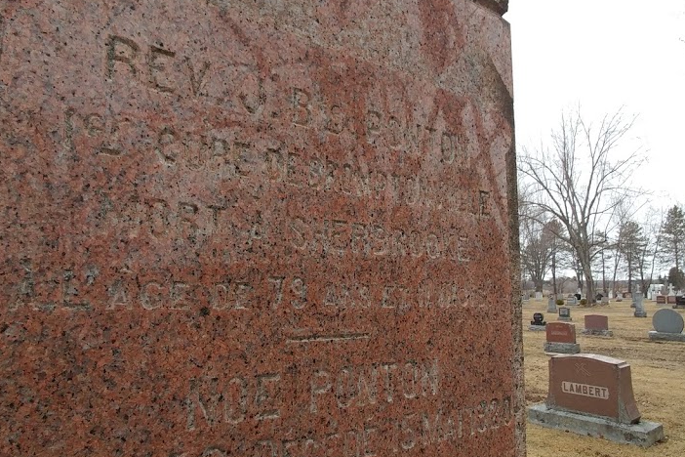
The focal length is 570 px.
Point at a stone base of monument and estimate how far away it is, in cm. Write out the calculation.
Pixel: (597, 427)
Endpoints: (528, 413), (663, 437)
Span in the image = sqrt((663 - 528)^2 + (437 - 413)^2) = 137 px
Actual span: about 114.6 cm
Depth = focal length * actual span / span in the image = 570 * 114.6 / 137 = 476.8 cm
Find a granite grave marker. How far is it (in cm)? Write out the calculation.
Pixel: (594, 400)
Endpoints: (549, 380), (663, 433)
Span in the image = sqrt((663 - 549)^2 + (433 - 380)^2) = 126 px
Actual span: about 108.3 cm
Depth = focal length * actual span / span in the image = 570 * 108.3 / 126 = 489.9 cm
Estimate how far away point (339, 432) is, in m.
1.927
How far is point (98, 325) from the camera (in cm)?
167.7
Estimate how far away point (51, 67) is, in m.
1.681
